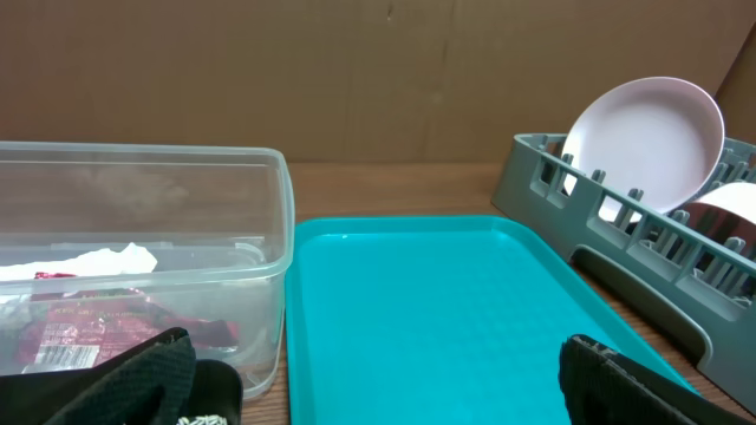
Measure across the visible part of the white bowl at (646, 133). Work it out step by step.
True size ≈ 16.4 cm
Opposite edges: (592, 105), (714, 167)
Apparent size = √((714 - 592)² + (167 - 105)²) = 137 px
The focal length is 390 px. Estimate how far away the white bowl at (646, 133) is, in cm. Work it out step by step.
Distance = focal length · true size / apparent size = 390 · 16.4 / 137 = 46.7 cm
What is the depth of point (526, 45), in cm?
61.4
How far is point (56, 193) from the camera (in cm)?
33.1
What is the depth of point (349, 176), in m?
0.585
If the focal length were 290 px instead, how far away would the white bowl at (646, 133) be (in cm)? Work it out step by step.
Distance = focal length · true size / apparent size = 290 · 16.4 / 137 = 34.7 cm
